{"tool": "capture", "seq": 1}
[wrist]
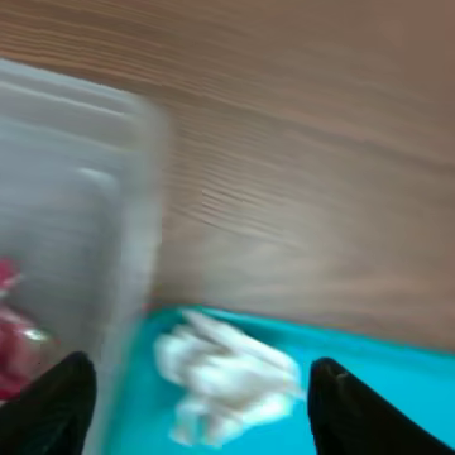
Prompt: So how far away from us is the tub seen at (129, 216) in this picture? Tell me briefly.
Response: 0.28 m, roughly.

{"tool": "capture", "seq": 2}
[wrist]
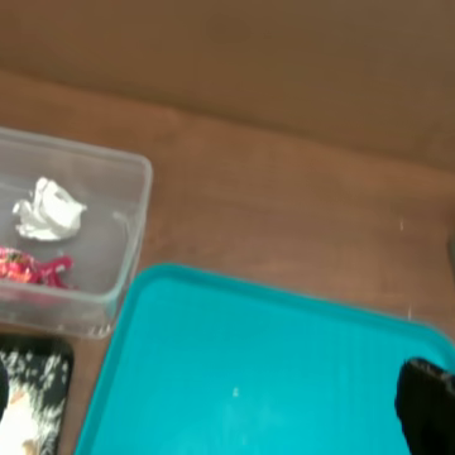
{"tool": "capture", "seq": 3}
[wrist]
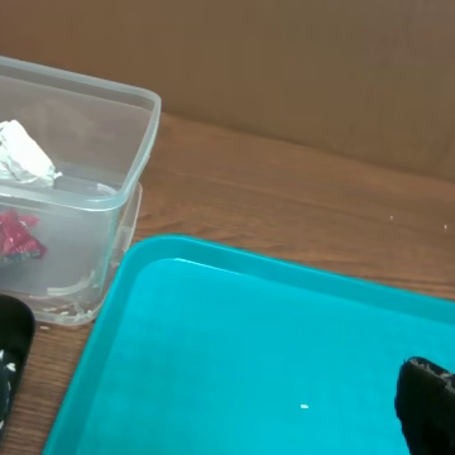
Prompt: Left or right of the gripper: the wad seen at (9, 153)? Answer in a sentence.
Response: I'd say left.

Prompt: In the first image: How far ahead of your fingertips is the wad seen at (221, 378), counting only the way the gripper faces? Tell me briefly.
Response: 0.10 m more.

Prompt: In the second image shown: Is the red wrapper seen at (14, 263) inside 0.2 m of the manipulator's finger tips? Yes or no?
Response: no

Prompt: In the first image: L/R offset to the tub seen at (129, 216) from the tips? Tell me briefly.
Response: 0.05 m to the left.

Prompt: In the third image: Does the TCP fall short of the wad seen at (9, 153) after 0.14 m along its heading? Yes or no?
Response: yes

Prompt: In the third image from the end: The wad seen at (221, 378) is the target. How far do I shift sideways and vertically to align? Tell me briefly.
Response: Approximately 0.01 m to the right and 0.10 m down.

